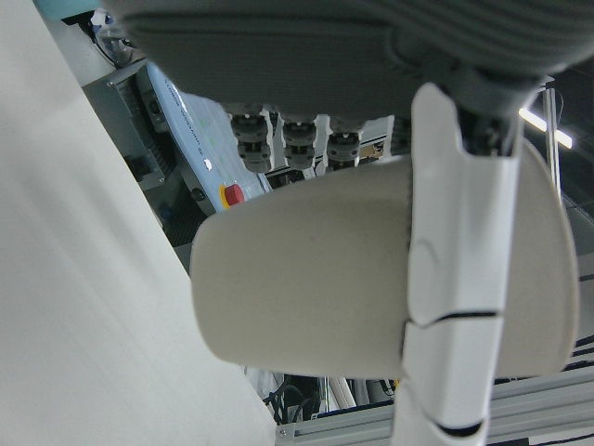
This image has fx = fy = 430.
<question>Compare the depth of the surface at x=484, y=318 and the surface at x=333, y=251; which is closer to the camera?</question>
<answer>the surface at x=484, y=318</answer>
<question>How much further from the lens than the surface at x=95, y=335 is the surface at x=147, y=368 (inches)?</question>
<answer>1.7 inches</answer>
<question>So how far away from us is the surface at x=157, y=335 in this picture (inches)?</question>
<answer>13.6 inches</answer>
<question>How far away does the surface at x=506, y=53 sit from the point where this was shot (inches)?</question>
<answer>2.4 inches</answer>
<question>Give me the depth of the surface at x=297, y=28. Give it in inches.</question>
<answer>2.9 inches</answer>
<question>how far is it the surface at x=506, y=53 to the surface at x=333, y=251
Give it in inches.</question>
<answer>2.4 inches</answer>
